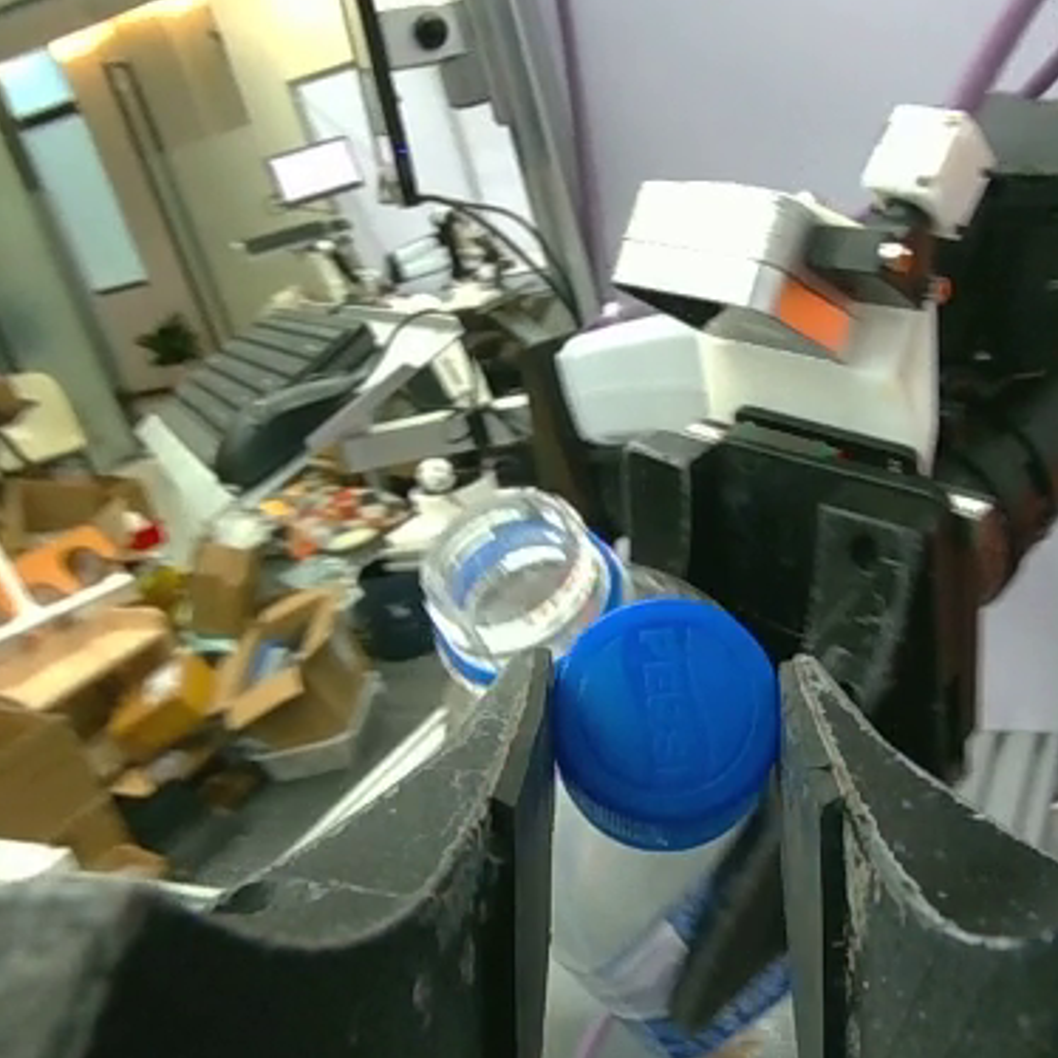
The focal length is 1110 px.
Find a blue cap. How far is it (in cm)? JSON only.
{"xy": [669, 686], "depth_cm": 13.8}
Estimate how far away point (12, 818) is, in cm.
209.4
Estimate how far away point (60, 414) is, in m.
4.87
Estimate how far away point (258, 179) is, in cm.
494.7
